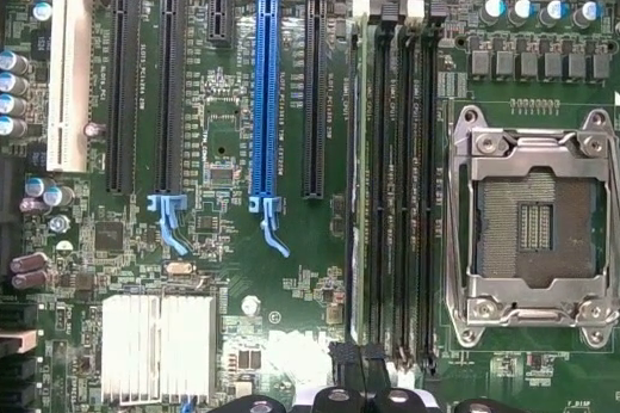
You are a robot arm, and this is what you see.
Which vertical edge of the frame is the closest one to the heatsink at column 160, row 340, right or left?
left
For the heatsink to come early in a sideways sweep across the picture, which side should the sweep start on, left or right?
left
